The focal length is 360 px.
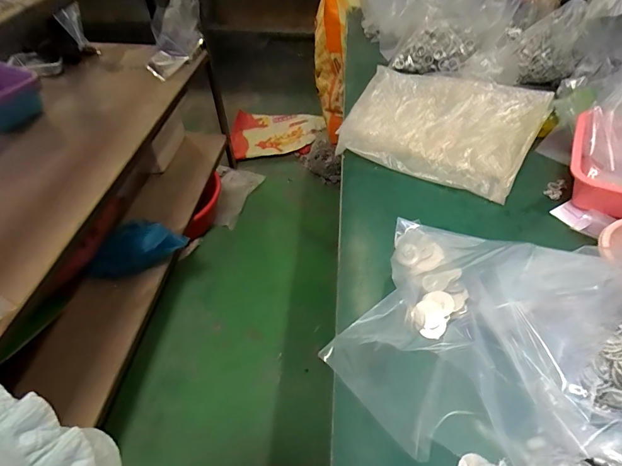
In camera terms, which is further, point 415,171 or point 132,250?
point 132,250

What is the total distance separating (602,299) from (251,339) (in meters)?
1.001

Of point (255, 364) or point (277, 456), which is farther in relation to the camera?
point (255, 364)

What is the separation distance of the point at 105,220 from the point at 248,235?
0.510 metres

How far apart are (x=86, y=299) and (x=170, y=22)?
867 millimetres

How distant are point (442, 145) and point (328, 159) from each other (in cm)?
95.5

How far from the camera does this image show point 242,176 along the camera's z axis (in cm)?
171.9

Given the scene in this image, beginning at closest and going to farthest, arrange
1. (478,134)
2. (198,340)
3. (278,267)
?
(478,134)
(198,340)
(278,267)

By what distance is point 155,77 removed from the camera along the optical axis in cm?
118.4

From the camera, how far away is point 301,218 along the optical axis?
1.500 metres

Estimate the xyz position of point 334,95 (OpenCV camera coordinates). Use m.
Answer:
(0.095, -0.544, 1.442)

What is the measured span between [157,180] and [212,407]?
0.809 m

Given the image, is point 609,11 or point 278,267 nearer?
point 609,11

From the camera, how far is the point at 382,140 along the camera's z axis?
2.361ft

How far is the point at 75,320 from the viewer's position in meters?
1.038

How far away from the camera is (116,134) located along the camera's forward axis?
3.850 ft

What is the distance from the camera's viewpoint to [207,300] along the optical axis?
1286 millimetres

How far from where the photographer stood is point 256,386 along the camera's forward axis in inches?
44.17

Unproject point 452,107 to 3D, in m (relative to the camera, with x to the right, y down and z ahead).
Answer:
(0.276, -0.246, 0.714)

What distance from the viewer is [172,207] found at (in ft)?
4.204

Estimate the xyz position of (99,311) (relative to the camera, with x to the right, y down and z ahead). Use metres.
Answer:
(-0.612, 0.227, 1.059)

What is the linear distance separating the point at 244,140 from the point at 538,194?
1536 millimetres

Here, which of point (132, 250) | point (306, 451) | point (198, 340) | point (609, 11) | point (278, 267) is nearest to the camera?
point (609, 11)
